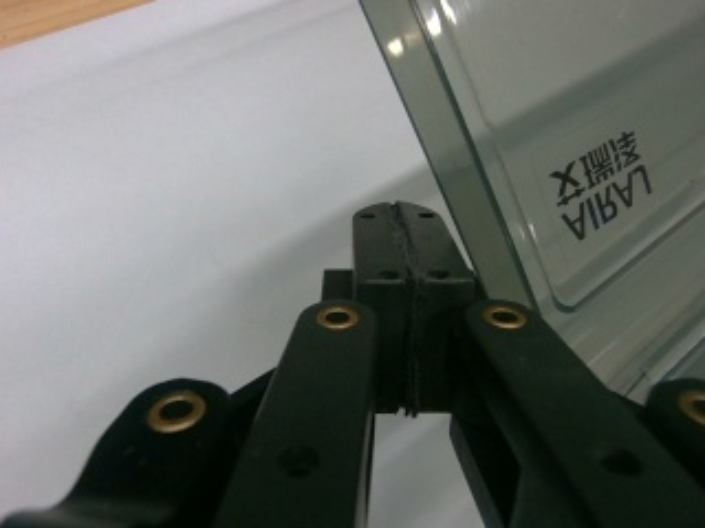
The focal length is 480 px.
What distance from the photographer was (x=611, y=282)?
0.125m

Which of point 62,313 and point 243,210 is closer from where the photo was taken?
point 62,313

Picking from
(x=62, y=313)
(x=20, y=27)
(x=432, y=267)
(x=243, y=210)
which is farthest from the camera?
(x=20, y=27)

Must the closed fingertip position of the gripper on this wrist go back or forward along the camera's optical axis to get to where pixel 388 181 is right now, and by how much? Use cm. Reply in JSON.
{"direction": "forward", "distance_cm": 4.6}

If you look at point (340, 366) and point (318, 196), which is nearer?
point (340, 366)

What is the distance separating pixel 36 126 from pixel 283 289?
0.096m

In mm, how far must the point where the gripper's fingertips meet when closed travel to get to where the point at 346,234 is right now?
39

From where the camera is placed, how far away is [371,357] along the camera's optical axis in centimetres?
6.8

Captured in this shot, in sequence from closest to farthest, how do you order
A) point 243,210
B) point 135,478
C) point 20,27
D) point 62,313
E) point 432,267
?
point 135,478 < point 432,267 < point 62,313 < point 243,210 < point 20,27

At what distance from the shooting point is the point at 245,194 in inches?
5.86

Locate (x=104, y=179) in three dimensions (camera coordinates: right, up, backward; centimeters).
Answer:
(-7.5, 2.6, -14.6)

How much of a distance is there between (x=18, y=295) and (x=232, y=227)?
0.058 m

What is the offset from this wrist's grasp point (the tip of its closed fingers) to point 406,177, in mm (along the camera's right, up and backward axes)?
(7, 31, -48)

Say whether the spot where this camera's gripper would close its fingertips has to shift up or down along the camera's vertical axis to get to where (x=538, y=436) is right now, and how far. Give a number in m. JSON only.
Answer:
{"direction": "down", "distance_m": 0.018}

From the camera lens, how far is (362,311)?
0.080m

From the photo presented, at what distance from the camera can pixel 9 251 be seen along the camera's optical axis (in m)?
0.132

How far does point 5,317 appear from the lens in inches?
4.89

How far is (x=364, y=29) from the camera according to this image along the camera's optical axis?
7.45 inches

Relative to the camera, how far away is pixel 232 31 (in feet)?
0.592

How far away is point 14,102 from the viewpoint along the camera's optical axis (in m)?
0.155

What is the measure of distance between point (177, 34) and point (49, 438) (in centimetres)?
14.2

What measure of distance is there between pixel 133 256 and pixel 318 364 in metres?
0.091

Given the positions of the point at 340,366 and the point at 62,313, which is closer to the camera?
the point at 340,366

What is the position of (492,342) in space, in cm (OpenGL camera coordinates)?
(2.1, -1.2, -7.2)

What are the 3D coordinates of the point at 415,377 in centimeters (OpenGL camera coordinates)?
(1.1, -2.0, -8.6)

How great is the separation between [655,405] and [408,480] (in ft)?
0.234

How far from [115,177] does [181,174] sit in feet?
0.064
